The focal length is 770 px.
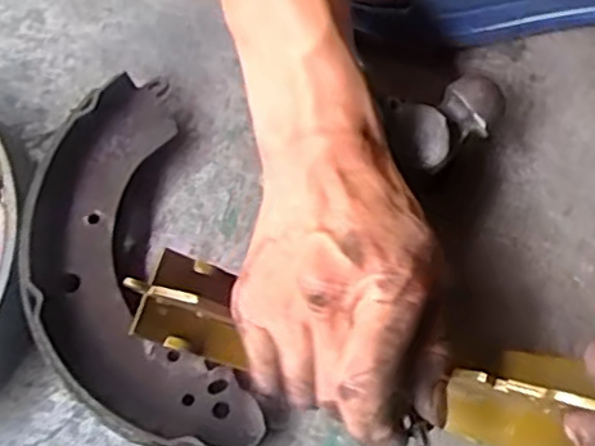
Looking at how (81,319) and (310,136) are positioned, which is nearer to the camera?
(310,136)

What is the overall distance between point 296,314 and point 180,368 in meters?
0.10

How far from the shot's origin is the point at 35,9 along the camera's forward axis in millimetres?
497

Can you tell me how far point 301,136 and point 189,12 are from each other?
0.605ft

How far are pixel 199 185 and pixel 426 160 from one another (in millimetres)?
136

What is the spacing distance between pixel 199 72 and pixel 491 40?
0.18 meters

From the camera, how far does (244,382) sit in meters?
0.39

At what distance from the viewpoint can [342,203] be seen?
12.79 inches

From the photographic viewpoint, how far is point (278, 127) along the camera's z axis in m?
0.35

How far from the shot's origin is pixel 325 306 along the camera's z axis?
298 millimetres

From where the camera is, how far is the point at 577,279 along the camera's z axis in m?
0.39

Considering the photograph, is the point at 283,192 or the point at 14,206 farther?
the point at 14,206

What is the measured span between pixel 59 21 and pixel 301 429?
0.29m

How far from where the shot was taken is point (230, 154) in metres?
0.44

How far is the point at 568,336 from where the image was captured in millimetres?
381

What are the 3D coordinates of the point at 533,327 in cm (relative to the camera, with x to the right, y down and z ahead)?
(12.2, 5.4, 38.5)

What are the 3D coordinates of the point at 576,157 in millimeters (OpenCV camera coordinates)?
(157, -37, 416)

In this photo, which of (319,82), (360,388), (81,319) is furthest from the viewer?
(81,319)

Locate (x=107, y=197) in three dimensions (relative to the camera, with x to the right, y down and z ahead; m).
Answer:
(-0.099, -0.014, 0.420)

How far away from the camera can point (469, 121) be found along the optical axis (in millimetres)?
387

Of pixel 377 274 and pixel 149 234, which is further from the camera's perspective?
pixel 149 234

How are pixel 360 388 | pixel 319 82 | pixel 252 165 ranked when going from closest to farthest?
pixel 360 388 → pixel 319 82 → pixel 252 165

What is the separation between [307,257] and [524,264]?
0.492 ft
